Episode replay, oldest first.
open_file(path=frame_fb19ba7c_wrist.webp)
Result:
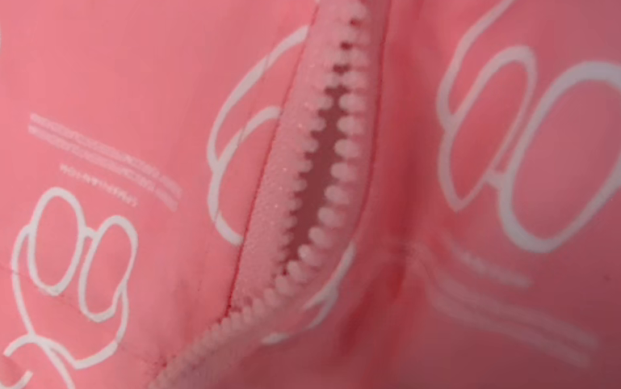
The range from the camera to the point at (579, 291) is 3.6 inches.
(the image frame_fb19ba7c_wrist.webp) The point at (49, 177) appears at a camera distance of 4.5 inches.
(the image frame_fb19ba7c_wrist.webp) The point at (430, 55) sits 3.8 inches from the camera.
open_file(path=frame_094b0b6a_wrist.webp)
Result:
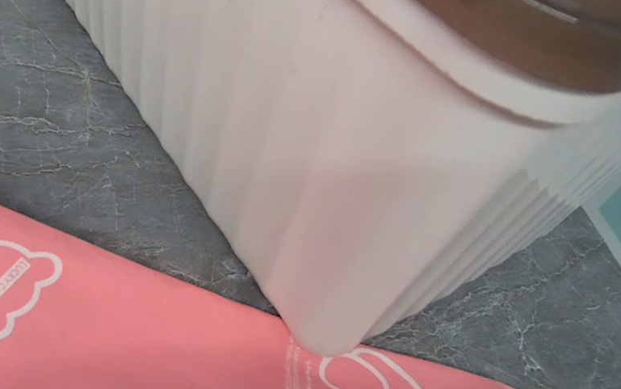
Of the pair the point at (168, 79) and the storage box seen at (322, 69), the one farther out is the point at (168, 79).
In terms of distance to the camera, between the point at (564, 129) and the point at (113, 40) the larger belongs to the point at (113, 40).
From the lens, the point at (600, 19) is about 4.6 inches away.
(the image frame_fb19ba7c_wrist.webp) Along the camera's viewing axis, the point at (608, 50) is 3.4 inches out.
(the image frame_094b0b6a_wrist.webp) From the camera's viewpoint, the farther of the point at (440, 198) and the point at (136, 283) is the point at (136, 283).
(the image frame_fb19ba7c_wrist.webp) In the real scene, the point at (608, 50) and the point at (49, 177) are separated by 4.1 inches, point to point.
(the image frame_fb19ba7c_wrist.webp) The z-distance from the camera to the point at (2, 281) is 4.8 inches.
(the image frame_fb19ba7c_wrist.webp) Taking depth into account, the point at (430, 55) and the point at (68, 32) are 2.8 inches apart.
